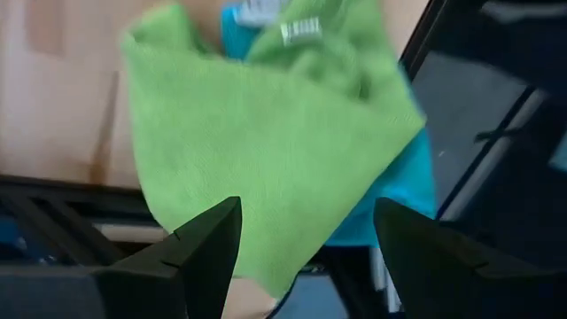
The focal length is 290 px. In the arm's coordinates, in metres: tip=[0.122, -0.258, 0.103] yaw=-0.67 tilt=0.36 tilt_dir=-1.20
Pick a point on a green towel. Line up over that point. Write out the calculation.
Green towel: at (278, 129)
Going straight down, the gripper lands at: (277, 155)
Gap right in the image: about 0.003 m
Gap up in the image: about 0.012 m
Image right, in the arm's axes = (cos(yaw), sin(yaw)) = (cos(-0.67), sin(-0.67)) = (0.784, -0.621)
Image up, in the arm's axes = (-sin(yaw), cos(yaw)) = (0.621, 0.784)
Move = gap right * image right + gap up * image up = 0.003 * (0.784, -0.621) + 0.012 * (0.621, 0.784) = (0.010, 0.008) m
New position = tip + move = (0.122, -0.258) + (0.010, 0.008) = (0.132, -0.250) m
Length of the move = sqrt(0.010^2 + 0.008^2) = 0.013 m
Already lined up (within 0.02 m)? 0.013 < 0.02, so yes
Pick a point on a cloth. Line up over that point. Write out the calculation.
Cloth: at (404, 184)
Going straight down, the gripper lands at: (277, 155)
Gap right in the image: about 0.089 m
Gap up in the image: about -0.039 m
Image right, in the arm's axes = (cos(yaw), sin(yaw)) = (cos(-0.67), sin(-0.67)) = (0.784, -0.621)
Image up, in the arm's axes = (-sin(yaw), cos(yaw)) = (0.621, 0.784)
Move = gap right * image right + gap up * image up = 0.089 * (0.784, -0.621) + (-0.039) * (0.621, 0.784) = (0.046, -0.086) m
New position = tip + move = (0.122, -0.258) + (0.046, -0.086) = (0.168, -0.344) m
Length of the move = sqrt(0.046^2 + (-0.086)^2) = 0.098 m
Already lined up (within 0.02 m)? 0.098 >= 0.02, so no
